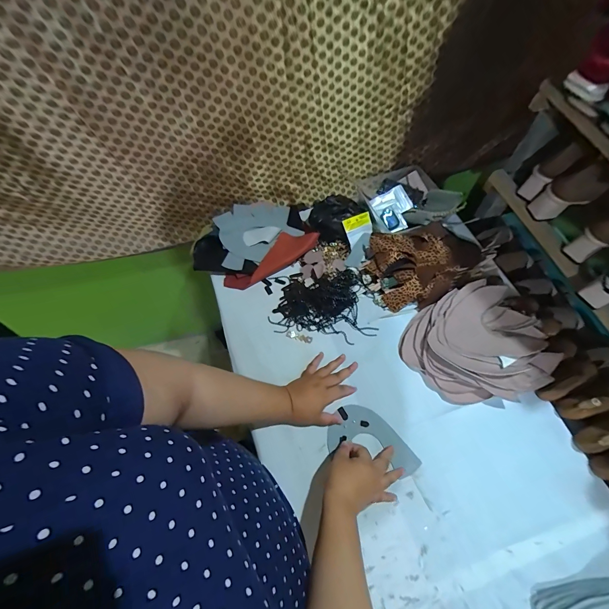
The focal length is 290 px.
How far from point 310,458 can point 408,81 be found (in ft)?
2.813

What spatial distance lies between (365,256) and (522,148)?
0.454 metres

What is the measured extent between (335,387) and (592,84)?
642 mm

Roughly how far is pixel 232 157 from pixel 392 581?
0.924m

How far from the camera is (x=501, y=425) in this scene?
58.0cm

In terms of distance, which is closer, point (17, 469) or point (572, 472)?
point (17, 469)

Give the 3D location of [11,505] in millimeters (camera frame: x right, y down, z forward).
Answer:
(-163, 112, 163)

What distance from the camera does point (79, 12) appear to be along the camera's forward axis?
17.75 inches

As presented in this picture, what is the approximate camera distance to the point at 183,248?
96.5 centimetres

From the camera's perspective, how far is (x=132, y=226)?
2.753 ft

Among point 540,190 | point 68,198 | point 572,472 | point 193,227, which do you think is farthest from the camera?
point 193,227

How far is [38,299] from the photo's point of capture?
0.972m

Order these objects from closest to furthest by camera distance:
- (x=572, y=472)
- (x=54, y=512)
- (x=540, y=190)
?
1. (x=54, y=512)
2. (x=572, y=472)
3. (x=540, y=190)

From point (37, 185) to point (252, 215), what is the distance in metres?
0.483

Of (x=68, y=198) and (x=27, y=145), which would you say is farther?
(x=68, y=198)

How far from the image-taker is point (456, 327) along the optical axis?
619mm

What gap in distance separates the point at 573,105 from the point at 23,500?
830 millimetres

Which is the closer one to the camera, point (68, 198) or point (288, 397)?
point (288, 397)

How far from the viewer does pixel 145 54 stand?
0.516 metres

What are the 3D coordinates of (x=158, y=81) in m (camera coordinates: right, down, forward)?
(-0.277, -0.423, 0.557)

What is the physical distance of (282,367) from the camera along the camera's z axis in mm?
637

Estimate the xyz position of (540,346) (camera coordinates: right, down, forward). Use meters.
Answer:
(0.457, 0.081, 0.569)

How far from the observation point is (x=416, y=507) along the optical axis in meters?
0.524
